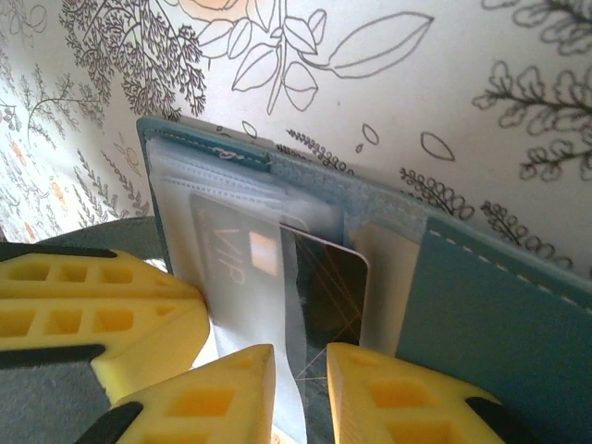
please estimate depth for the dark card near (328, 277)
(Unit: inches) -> 3.2 in.
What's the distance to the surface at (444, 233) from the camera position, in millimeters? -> Roughly 65 mm.
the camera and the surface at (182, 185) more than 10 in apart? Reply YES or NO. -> NO.
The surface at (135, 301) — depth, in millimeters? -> It's 110 mm away.
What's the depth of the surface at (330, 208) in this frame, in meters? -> Approximately 0.079 m.
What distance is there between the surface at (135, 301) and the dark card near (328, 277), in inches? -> About 2.5 in, straight-line.
